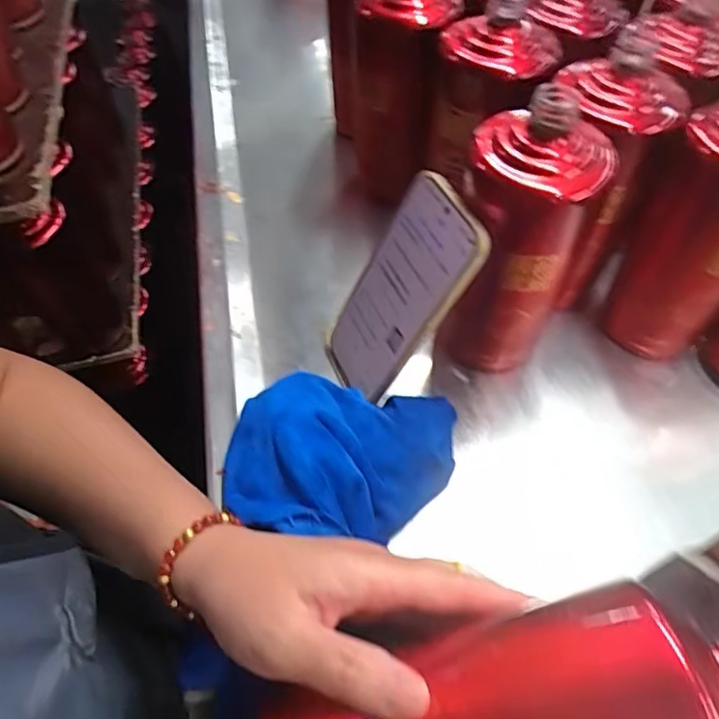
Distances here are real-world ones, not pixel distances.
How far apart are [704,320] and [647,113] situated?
152 mm

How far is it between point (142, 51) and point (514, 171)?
0.972m

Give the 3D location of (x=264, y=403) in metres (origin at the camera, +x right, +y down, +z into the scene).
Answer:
(-0.065, 0.030, 0.385)

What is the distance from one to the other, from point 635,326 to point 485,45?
0.233 meters

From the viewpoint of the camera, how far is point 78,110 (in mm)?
693

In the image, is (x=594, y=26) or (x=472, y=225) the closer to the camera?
(x=472, y=225)

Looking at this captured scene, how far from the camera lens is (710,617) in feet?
0.790

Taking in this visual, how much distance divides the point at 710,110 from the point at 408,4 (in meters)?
0.224

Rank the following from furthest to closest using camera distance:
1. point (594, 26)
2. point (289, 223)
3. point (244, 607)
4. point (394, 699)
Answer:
point (289, 223) → point (594, 26) → point (244, 607) → point (394, 699)

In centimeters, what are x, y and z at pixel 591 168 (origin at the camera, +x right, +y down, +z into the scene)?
(12.8, -10.5, 31.0)

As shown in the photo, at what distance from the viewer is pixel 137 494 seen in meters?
0.299

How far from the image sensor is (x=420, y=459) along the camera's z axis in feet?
1.243

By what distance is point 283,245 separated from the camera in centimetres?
52.6

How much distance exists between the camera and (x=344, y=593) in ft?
0.791

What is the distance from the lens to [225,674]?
0.891ft

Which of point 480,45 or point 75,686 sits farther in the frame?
point 480,45

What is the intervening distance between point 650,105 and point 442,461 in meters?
0.257

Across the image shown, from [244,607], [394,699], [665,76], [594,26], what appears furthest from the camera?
[594,26]

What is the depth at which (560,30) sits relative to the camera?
405 mm

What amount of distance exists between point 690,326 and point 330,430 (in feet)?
0.886

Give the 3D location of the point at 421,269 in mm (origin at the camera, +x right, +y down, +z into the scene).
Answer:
(40, -57, 357)

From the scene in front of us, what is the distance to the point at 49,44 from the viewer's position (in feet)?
1.937
